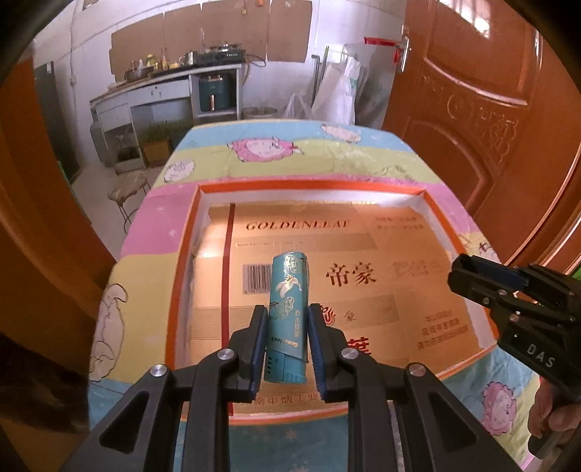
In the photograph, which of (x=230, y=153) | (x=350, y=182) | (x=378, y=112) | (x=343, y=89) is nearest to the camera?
(x=350, y=182)

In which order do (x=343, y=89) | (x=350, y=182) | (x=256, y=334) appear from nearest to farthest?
1. (x=256, y=334)
2. (x=350, y=182)
3. (x=343, y=89)

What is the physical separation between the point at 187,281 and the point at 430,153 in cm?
85.2

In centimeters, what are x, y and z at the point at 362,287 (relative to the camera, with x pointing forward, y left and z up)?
(19.3, -6.7, -3.1)

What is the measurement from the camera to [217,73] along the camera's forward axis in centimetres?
109.8

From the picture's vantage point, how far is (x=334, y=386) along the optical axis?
0.210 feet

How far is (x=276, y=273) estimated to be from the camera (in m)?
0.133

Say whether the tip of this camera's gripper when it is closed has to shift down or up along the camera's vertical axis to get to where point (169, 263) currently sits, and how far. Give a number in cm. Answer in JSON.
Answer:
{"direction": "up", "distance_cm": 2.5}

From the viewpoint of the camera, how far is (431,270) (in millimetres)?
208

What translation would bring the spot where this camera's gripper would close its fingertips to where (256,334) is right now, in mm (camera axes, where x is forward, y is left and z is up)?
(-42, 13, 1)

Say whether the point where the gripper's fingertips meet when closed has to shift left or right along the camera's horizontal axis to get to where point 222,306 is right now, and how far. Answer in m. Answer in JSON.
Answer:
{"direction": "left", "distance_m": 0.054}

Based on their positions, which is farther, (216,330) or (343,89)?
(343,89)

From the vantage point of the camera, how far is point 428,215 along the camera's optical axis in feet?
0.847

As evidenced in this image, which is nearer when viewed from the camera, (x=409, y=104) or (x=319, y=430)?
(x=319, y=430)

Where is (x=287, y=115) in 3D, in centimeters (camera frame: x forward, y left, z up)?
(105.9, 0.8, 76.2)

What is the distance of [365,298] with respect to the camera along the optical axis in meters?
0.187

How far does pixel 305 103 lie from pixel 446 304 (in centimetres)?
126.4

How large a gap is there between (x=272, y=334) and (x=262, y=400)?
0.225ft

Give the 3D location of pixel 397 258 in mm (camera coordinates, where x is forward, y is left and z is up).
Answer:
(214, -113, -5)

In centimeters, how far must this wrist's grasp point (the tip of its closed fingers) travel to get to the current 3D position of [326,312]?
6.0

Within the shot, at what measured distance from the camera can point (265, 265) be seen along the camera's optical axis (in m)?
0.200

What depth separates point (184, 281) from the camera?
0.173 meters

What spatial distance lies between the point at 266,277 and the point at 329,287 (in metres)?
0.055

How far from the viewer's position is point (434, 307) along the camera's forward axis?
0.605 feet

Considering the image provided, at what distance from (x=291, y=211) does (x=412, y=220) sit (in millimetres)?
158

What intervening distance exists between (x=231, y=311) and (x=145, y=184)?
43.71 inches

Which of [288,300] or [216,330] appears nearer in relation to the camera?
[288,300]
